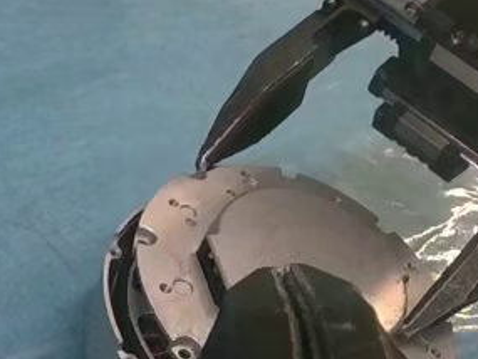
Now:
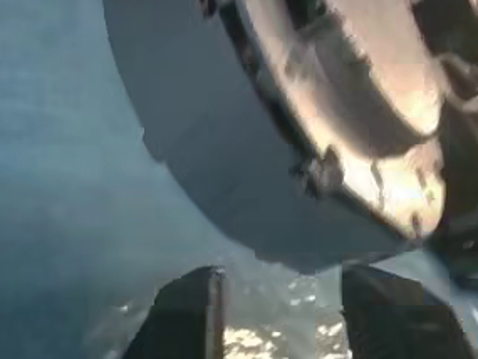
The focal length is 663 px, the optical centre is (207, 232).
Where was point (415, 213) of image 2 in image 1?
moved
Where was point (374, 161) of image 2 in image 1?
moved
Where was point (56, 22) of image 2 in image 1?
out of view
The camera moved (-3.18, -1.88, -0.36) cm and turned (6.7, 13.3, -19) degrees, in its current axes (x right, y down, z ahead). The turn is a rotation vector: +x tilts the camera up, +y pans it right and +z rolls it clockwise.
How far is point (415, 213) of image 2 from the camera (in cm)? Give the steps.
In image 1: it moved, so can't triangulate
Estimated depth ≈ 13.9 cm
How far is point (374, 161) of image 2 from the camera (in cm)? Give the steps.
In image 1: it moved, so can't triangulate
Estimated depth ≈ 13.1 cm
